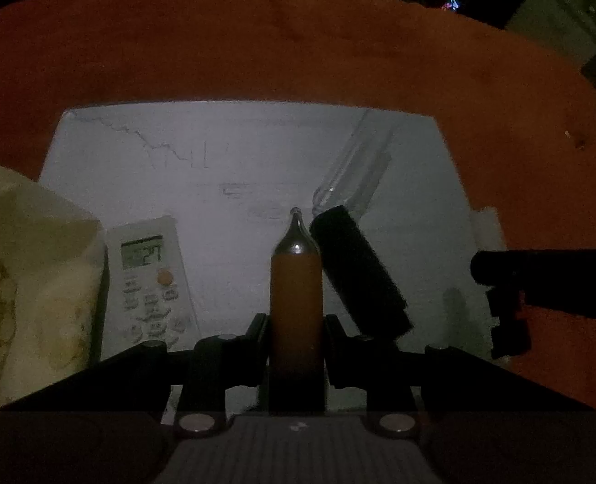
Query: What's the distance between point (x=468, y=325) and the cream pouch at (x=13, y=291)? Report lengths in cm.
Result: 29 cm.
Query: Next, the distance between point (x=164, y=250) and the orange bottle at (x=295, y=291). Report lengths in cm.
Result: 10 cm.
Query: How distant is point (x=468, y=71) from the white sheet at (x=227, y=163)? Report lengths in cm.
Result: 40 cm.
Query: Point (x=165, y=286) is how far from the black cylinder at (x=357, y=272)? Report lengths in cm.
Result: 11 cm.
